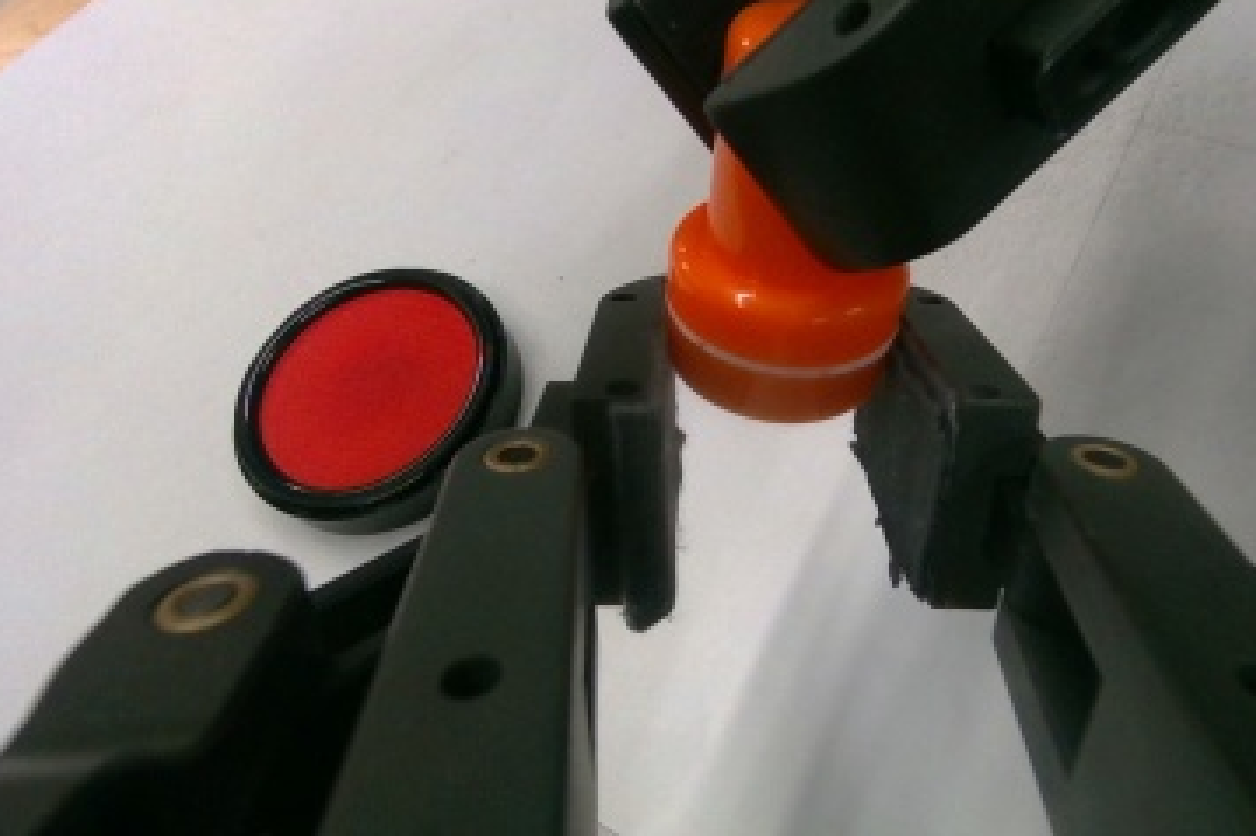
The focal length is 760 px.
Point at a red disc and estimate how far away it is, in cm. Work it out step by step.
Location: (369, 390)
Opposite edges: (284, 473), (452, 304)
Size in pixels = √((452 − 284)² + (473 − 304)²) = 238 px
Physical size ≈ 5.5 cm
Distance = focal length × physical size ÷ size in pixels = 760 × 5.5 ÷ 238 = 17.6 cm
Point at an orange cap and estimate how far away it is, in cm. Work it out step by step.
Location: (781, 323)
Opposite edges: (674, 250), (887, 349)
Size in pixels = √((887 − 674)² + (349 − 250)²) = 235 px
Physical size ≈ 2.5 cm
Distance = focal length × physical size ÷ size in pixels = 760 × 2.5 ÷ 235 = 8.1 cm
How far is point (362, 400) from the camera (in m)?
0.180
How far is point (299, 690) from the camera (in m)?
0.056
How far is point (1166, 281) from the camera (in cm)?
17.8
